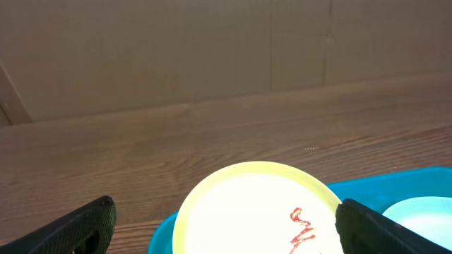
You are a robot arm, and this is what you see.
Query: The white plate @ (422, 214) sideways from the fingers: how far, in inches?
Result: It's 9 inches right.
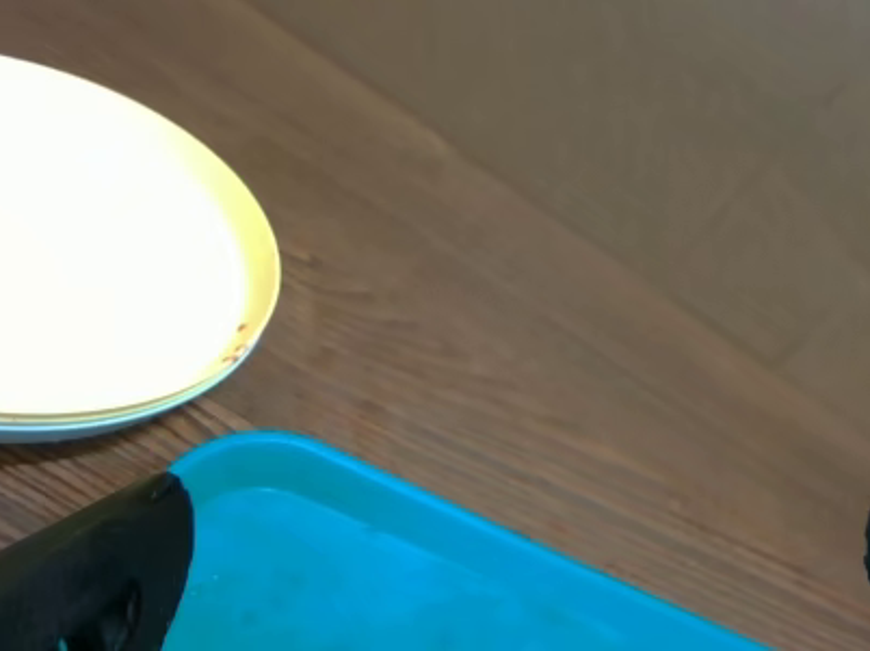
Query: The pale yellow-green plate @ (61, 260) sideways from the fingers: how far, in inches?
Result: It's 7 inches left.
